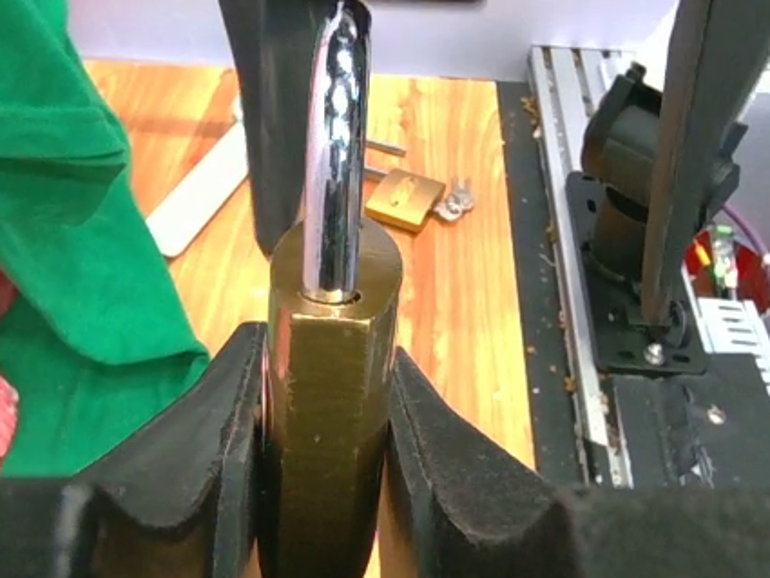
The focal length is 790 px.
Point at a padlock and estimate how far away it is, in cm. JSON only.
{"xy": [337, 267], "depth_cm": 8.7}
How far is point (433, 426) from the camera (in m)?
0.100
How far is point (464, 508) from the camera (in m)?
0.072
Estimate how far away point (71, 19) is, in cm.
80.2
